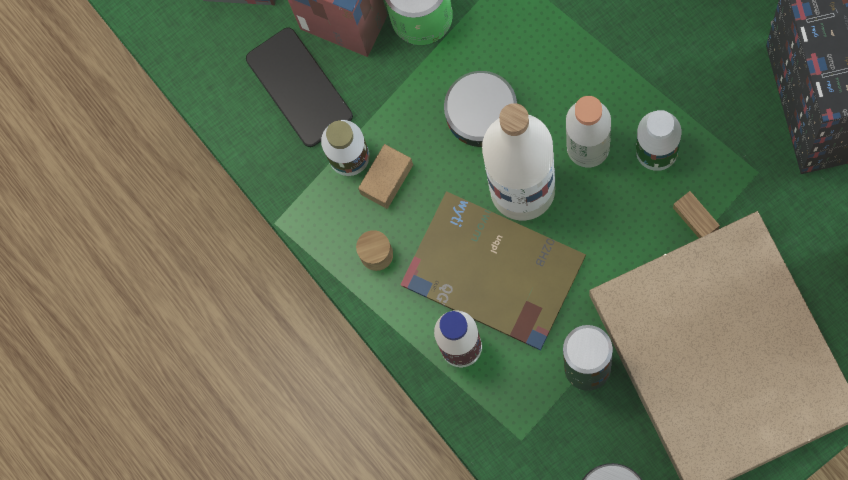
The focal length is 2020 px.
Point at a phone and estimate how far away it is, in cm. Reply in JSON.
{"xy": [298, 85], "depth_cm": 239.7}
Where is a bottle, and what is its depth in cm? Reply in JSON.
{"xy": [588, 132], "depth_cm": 223.4}
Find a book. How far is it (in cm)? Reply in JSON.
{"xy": [493, 270], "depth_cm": 232.8}
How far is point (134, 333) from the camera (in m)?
3.061
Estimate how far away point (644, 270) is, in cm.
228.6
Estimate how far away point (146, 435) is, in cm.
302.6
